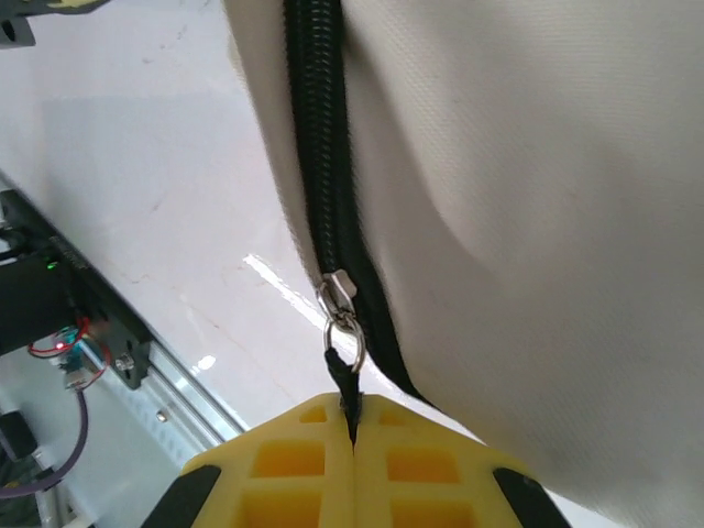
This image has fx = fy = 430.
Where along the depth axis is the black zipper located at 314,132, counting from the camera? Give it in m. 0.130 m
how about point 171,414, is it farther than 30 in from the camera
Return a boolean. false
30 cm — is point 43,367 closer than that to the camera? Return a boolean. false
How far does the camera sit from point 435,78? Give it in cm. 12.0 cm
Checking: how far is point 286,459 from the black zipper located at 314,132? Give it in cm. 9.2 cm
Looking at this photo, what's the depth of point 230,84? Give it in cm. 17.7 cm
